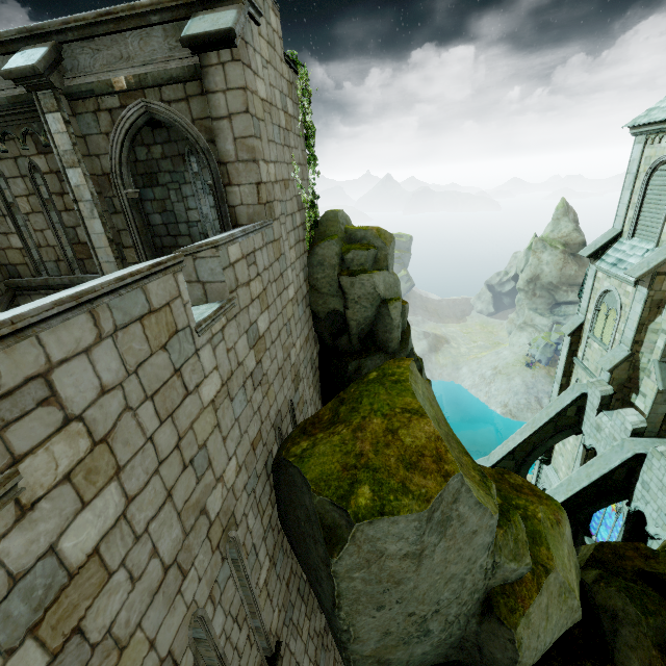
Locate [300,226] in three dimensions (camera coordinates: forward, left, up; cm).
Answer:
(868, 85, 278)

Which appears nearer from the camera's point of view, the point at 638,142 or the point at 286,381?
the point at 286,381

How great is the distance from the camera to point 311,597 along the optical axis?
8250 mm

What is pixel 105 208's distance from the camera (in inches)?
274

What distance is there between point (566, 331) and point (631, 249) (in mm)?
5680

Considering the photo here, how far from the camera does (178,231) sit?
10.4m

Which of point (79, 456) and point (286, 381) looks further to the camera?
point (286, 381)

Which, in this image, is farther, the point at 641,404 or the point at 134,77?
the point at 641,404

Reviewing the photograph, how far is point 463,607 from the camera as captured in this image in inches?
240

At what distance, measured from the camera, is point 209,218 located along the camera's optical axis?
33.2ft

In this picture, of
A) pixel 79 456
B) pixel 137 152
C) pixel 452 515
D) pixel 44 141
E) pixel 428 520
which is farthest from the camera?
pixel 137 152

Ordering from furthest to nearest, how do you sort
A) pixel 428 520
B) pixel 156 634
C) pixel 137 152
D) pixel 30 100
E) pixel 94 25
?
pixel 137 152 > pixel 30 100 > pixel 94 25 > pixel 428 520 > pixel 156 634

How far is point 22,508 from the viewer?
209cm

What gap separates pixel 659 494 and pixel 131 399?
60.1ft

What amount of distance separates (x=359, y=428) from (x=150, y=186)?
31.2 feet

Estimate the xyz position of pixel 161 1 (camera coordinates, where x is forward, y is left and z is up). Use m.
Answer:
(5.39, 2.77, 5.36)

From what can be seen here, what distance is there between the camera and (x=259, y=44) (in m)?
6.10

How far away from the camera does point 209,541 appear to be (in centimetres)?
418

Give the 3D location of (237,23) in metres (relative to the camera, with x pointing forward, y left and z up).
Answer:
(5.05, 1.44, 4.69)

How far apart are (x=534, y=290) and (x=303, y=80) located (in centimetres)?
7427

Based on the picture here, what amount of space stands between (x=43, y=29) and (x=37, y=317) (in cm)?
706

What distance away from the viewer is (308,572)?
5.77 metres

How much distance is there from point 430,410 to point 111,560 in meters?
5.77
